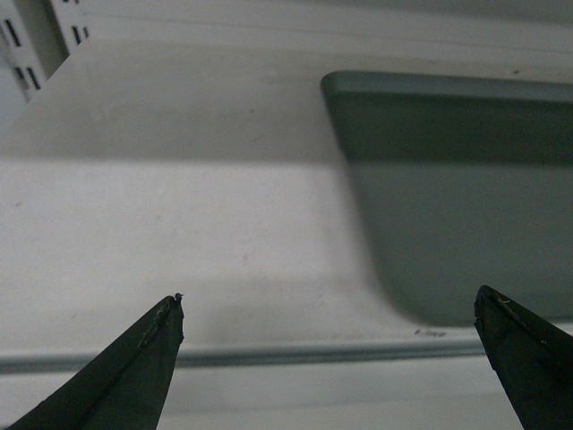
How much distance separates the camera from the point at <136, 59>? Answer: 360 mm.
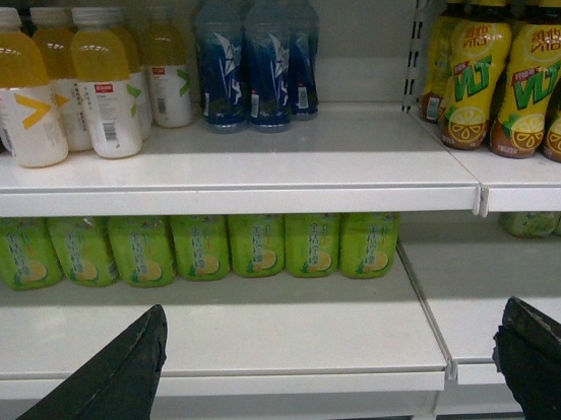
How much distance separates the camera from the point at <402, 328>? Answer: 642 mm.
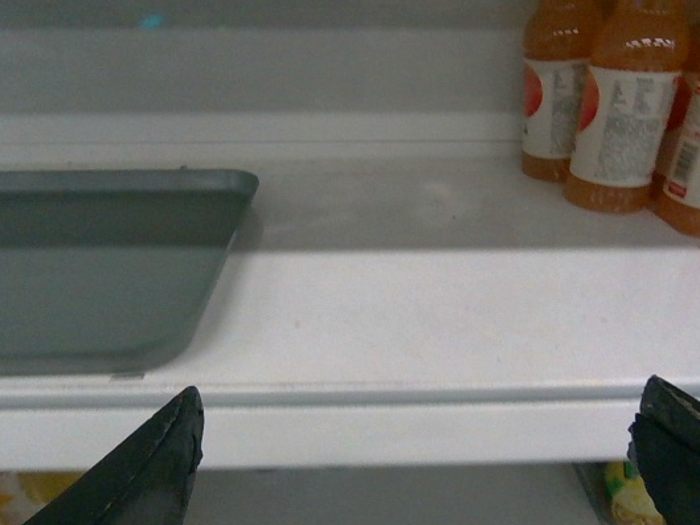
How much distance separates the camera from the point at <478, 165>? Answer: 528 mm.
